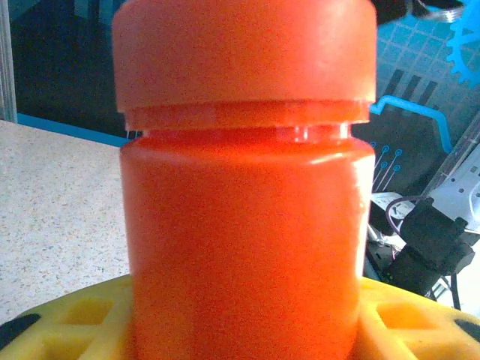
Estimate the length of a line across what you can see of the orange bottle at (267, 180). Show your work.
Actual size ≈ 4.9 cm
Opposite edges: (122, 180), (370, 180)
Apparent size = 370 - 122 = 248 px
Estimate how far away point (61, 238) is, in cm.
36.3
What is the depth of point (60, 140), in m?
0.557
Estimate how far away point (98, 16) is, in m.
0.537
